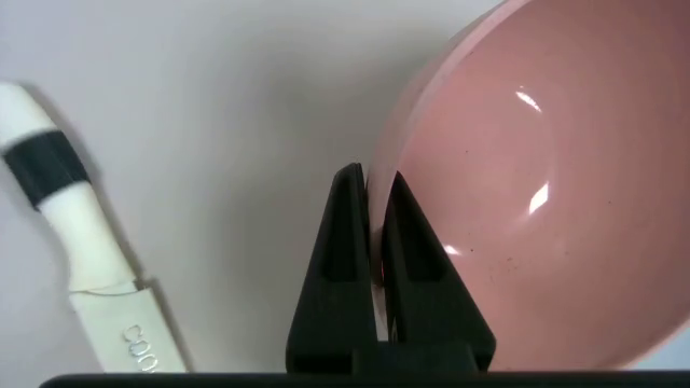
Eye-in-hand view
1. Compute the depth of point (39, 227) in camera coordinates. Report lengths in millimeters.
Approximately 139 mm.
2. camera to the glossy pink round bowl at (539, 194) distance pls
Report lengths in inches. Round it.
The camera is 6 in from the glossy pink round bowl at (539, 194).
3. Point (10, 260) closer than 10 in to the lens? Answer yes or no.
yes
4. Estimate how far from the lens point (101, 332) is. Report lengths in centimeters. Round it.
I'd say 13 cm.
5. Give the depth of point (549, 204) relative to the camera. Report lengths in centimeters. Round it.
About 16 cm from the camera.
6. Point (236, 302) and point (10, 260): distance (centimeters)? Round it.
They're about 9 cm apart.
